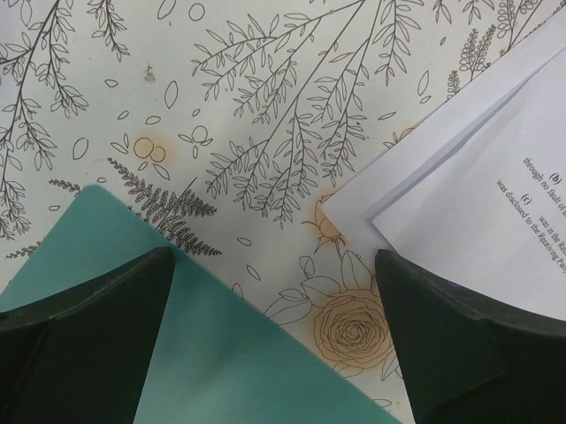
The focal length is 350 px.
| the thin teal-green folder seen at column 225, row 367 lateral offset from jaws | Left 2.3 centimetres. |
